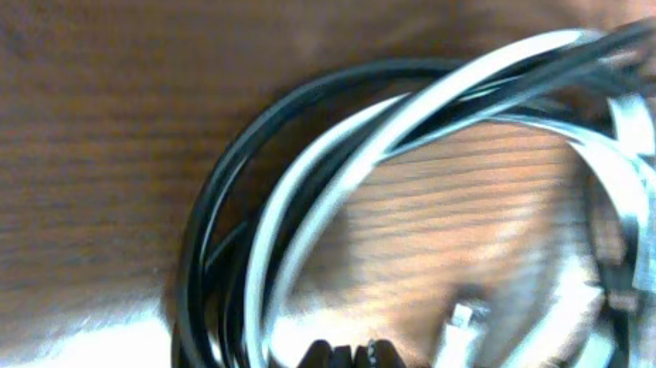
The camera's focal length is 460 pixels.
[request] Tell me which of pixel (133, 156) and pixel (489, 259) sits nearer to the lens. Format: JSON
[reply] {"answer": "pixel (133, 156)"}
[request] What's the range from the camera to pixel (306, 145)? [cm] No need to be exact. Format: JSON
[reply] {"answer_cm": 9}
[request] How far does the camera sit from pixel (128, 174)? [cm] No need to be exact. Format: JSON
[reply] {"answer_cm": 8}
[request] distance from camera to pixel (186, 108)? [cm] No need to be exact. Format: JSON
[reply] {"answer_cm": 8}
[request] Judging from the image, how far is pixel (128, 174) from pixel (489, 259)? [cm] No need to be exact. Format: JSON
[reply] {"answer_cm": 9}
